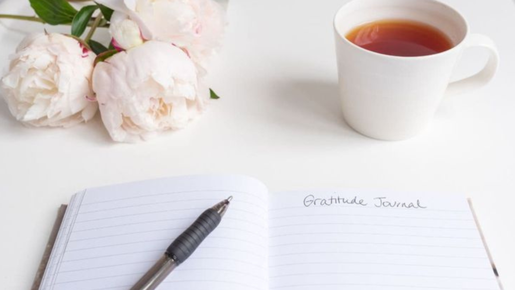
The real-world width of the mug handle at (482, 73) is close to 2.8 centimetres.
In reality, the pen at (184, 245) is 1.2 centimetres wide.
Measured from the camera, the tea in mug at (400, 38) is 58.6 centimetres away.
